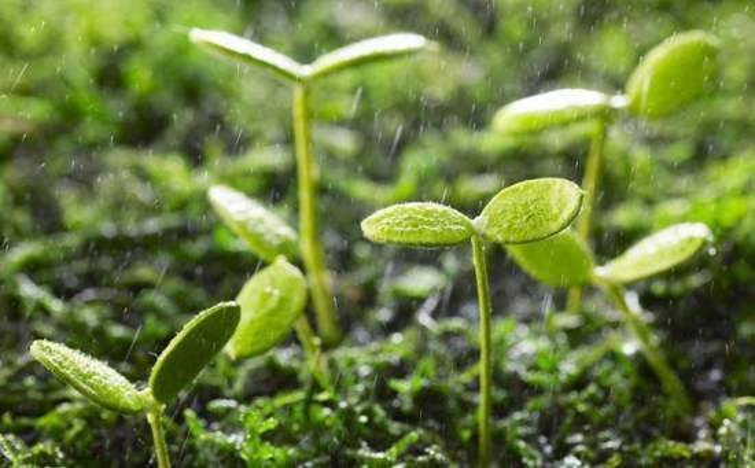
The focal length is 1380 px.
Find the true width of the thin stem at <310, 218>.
The thin stem at <310, 218> is approximately 0.3 centimetres in width.
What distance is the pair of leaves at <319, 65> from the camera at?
The distance from the camera to the pair of leaves at <319, 65> comes out to 21.6 centimetres.
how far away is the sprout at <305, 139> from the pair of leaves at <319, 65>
The Euclidean distance from the pair of leaves at <319, 65> to the sprout at <305, 139> measures 1.5 centimetres.
